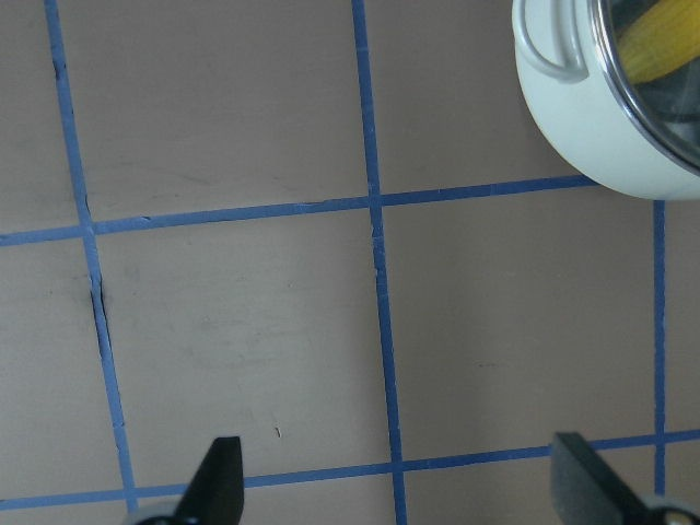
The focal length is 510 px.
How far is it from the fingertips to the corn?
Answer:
33 cm
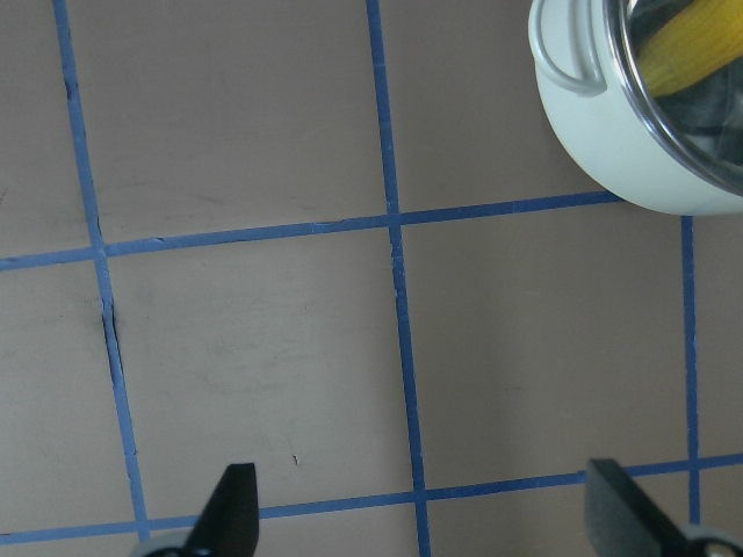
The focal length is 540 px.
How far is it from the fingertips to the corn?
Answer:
34 cm
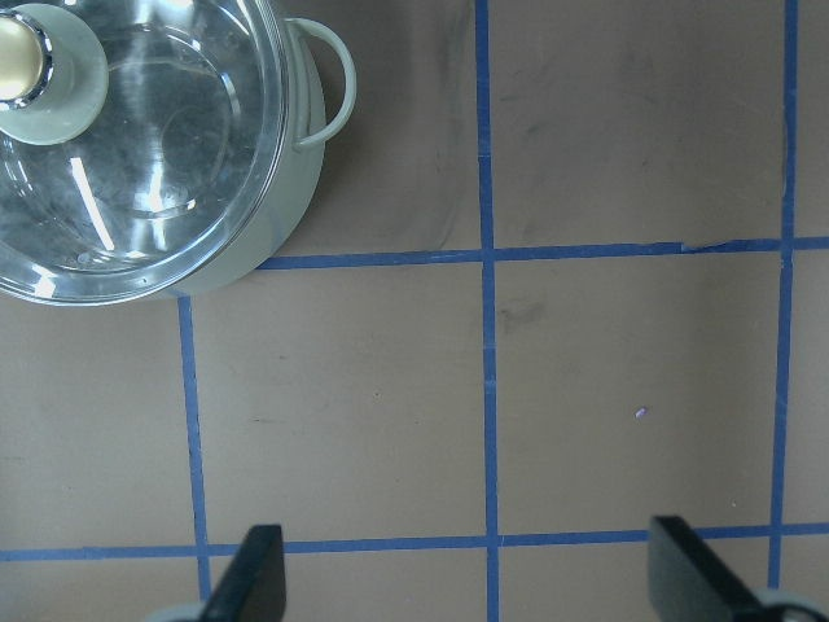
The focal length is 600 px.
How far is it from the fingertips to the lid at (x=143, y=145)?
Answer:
30 cm
